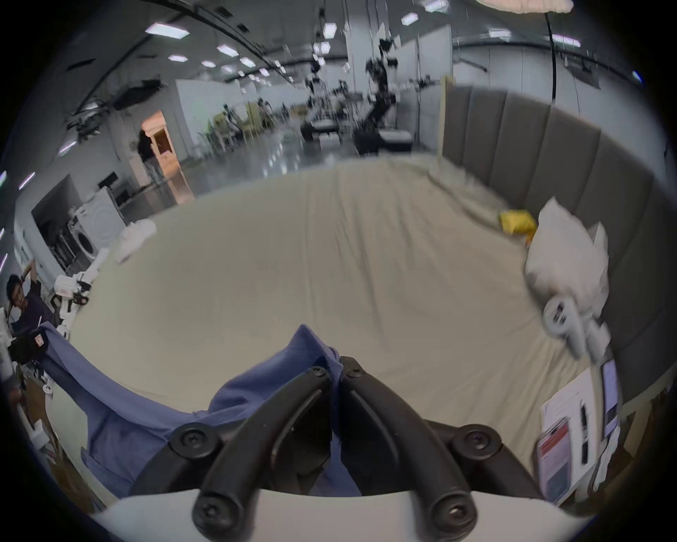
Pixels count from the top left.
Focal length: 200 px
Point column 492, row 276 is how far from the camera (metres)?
0.297
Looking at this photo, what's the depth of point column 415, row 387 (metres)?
0.205
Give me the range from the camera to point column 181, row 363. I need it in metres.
0.236
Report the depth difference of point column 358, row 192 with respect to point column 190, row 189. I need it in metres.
-2.151
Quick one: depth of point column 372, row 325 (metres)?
0.268
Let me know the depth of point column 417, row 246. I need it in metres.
0.362
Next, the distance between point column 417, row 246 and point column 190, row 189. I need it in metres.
3.838
